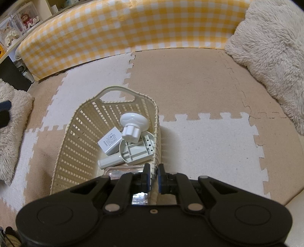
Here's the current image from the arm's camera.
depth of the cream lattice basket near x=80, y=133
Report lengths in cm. The cream lattice basket near x=80, y=133 has a depth from the camera of 20.9 centimetres.
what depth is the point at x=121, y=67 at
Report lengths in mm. The estimated depth of the point at x=121, y=67 from the camera is 397 millimetres.
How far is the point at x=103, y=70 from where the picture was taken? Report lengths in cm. From the viewpoint of this photo, the point at x=103, y=70 is 40.7 centimetres away.
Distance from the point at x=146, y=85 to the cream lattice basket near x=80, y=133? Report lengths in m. The cream lattice basket near x=80, y=133 and the point at x=146, y=85 sit about 0.202 metres from each other.
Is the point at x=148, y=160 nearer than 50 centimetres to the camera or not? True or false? true
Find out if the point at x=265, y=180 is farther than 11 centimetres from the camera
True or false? true
